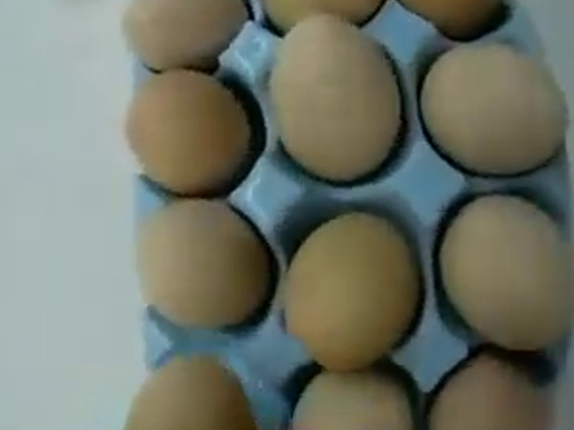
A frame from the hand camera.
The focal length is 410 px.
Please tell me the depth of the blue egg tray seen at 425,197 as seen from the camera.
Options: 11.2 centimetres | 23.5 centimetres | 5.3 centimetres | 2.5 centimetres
11.2 centimetres
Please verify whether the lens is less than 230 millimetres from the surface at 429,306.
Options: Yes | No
Yes
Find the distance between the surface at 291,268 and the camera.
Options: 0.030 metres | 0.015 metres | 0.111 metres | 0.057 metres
0.111 metres
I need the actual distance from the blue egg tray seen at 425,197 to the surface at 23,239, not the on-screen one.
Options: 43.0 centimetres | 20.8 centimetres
20.8 centimetres
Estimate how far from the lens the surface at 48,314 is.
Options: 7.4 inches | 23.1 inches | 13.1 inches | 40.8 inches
7.4 inches
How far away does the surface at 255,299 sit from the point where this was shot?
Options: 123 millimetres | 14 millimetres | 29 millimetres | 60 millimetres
123 millimetres
